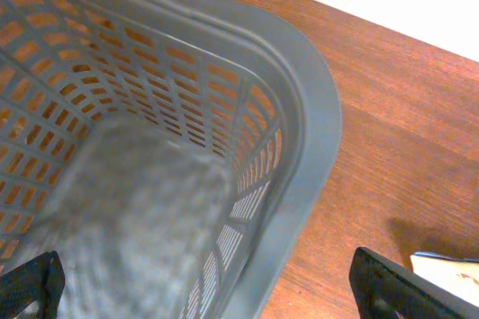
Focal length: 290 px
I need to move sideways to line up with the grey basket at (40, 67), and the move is 17.8 centimetres left.
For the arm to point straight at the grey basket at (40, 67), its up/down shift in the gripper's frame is 2.7 centimetres up.
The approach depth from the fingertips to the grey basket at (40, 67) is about 24.9 centimetres.
